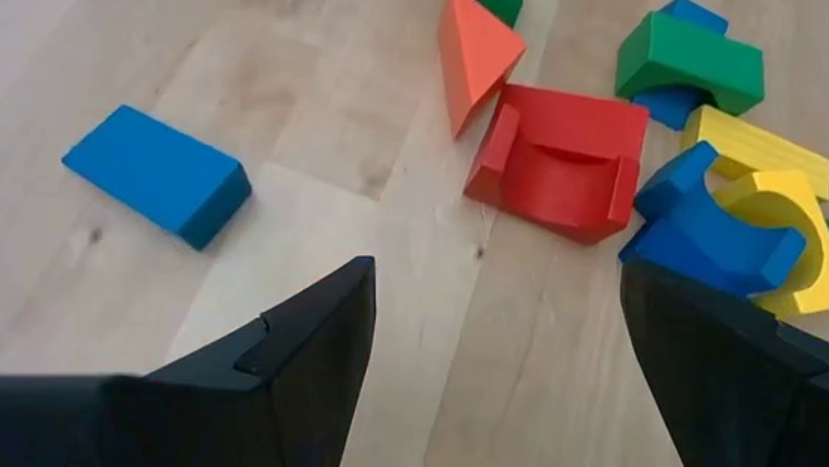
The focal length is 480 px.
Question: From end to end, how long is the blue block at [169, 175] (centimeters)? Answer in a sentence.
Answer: The object referred to as the blue block at [169, 175] is roughly 5.7 centimeters long.

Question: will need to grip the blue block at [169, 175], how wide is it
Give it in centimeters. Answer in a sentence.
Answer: From the image, the width of the blue block at [169, 175] is estimated at 2.9 centimeters.

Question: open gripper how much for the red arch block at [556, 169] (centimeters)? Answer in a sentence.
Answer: The width of the red arch block at [556, 169] is 6.2 centimeters.

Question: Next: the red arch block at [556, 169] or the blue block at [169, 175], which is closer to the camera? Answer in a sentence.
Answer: Of the red arch block at [556, 169] and the blue block at [169, 175], the lower depth value goes to the blue block.

